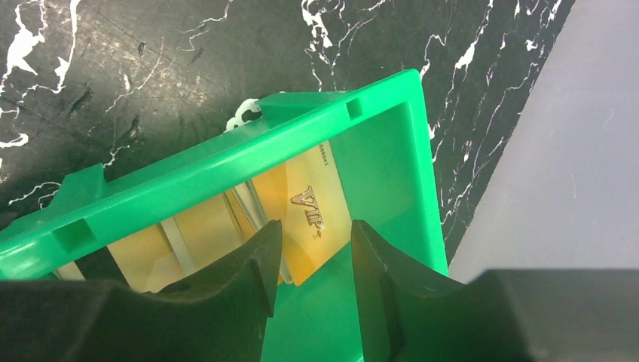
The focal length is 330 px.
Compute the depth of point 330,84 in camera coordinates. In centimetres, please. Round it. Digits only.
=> 20
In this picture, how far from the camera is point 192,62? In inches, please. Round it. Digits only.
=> 6
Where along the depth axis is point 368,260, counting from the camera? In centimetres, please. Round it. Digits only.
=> 10
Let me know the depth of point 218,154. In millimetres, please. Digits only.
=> 95
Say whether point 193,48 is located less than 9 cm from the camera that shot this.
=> No
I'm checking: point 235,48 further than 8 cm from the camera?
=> Yes
